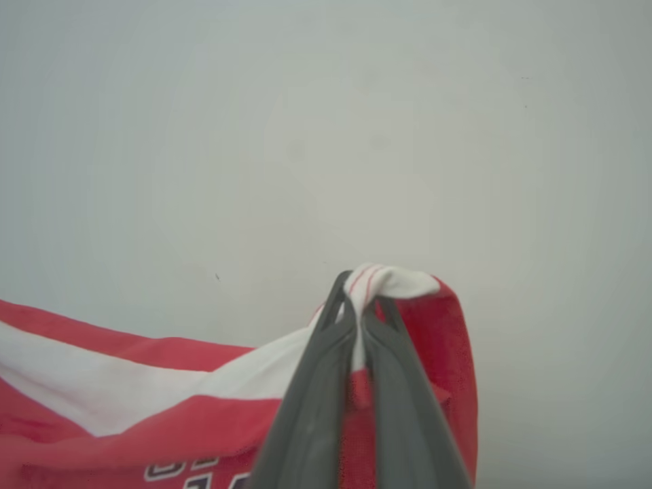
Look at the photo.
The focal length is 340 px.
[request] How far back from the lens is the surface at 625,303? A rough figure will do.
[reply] 11 in
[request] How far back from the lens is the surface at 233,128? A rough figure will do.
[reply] 17 in
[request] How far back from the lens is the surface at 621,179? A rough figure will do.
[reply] 11 in
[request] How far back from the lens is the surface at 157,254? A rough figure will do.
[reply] 21 in
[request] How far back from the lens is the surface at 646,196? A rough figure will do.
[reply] 11 in
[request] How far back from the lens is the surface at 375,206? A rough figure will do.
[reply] 15 in
